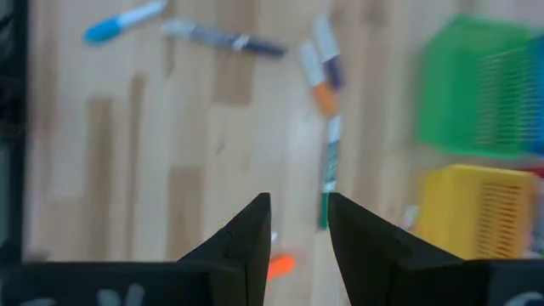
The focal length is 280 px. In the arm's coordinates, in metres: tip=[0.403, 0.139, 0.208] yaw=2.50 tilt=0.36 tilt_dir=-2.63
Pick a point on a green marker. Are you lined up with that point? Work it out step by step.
Green marker: at (330, 170)
Spot straight below the gripper: (253, 163)
Error right in the image: about 0.092 m
Error up in the image: about -0.008 m
Image right, in the arm's axes = (cos(yaw), sin(yaw)) = (cos(2.50), sin(2.50)) = (-0.801, 0.598)
Image up, in the arm's axes = (-sin(yaw), cos(yaw)) = (-0.598, -0.801)
Move = error right * image right + error up * image up = 0.092 * (-0.801, 0.598) + (-0.008) * (-0.598, -0.801) = (-0.069, 0.061) m
New position = tip + move = (0.403, 0.139) + (-0.069, 0.061) = (0.334, 0.200) m
Length of the move = sqrt((-0.069)^2 + 0.061^2) = 0.092 m
Lined up (within 0.02 m)? 0.092 >= 0.02, so no
